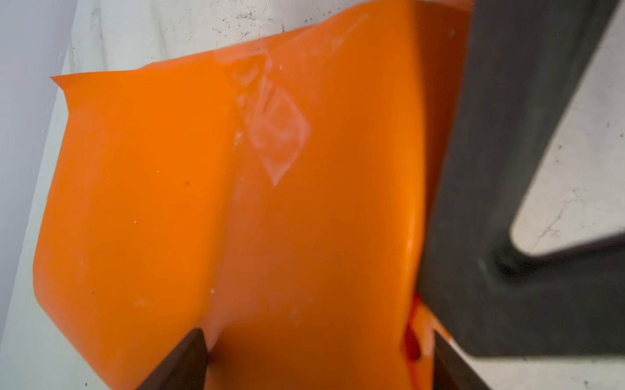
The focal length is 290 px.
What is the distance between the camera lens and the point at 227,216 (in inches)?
3.90

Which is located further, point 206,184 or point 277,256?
point 206,184

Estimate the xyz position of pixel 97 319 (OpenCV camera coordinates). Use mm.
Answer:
(-90, 49, 128)

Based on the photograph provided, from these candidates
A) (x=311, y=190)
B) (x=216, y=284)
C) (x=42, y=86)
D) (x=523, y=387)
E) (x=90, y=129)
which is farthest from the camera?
(x=42, y=86)

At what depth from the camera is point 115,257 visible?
0.126 metres

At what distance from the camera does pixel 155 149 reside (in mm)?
123

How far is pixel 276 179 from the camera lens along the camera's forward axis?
0.081 m

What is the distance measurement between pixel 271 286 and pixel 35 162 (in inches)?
17.49

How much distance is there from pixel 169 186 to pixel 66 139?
3.35 inches

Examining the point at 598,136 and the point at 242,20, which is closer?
the point at 598,136

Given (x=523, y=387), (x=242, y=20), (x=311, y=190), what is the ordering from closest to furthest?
1. (x=311, y=190)
2. (x=523, y=387)
3. (x=242, y=20)

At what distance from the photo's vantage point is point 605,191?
0.367ft

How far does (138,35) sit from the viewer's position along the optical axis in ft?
0.935

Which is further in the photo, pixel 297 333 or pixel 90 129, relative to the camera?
pixel 90 129

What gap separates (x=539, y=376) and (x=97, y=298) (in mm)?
182

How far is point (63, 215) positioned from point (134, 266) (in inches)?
2.47

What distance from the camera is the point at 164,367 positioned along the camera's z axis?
0.080 metres

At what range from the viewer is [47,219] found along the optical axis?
0.518ft

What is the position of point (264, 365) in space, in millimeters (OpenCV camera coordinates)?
(-13, 42, 81)

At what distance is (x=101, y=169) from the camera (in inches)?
5.41

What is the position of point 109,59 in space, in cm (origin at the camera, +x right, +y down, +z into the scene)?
(-21.4, -13.4, 30.8)

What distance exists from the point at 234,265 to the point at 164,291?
1.54 inches

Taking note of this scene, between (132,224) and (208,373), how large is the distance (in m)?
0.066
